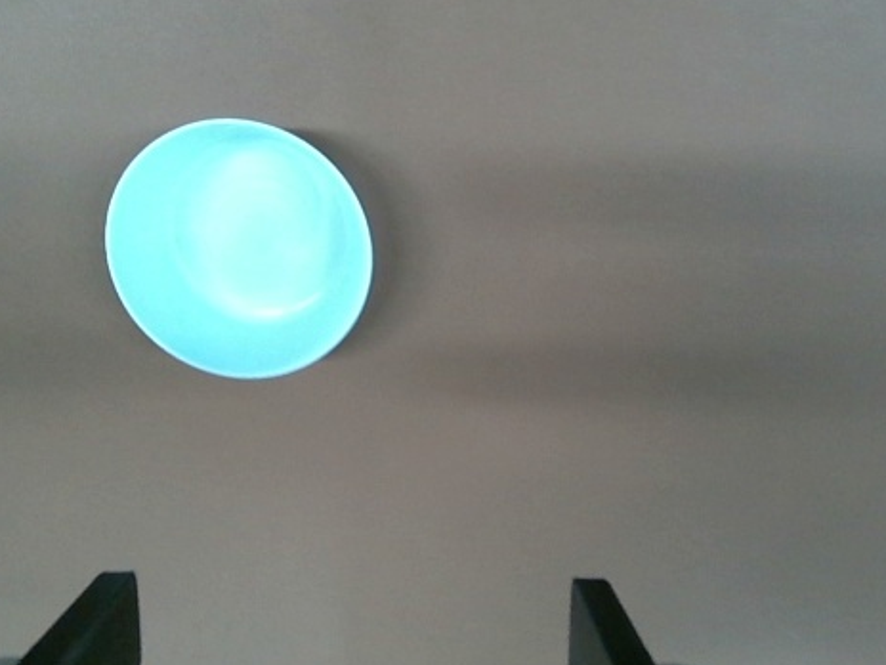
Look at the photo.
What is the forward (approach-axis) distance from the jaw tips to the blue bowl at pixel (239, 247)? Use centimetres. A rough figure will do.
22 centimeters more.
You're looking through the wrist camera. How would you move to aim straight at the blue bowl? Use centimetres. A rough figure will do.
7 centimeters left and 7 centimeters up, roughly.
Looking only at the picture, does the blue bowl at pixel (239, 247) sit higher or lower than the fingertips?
The blue bowl at pixel (239, 247) is higher in the picture.
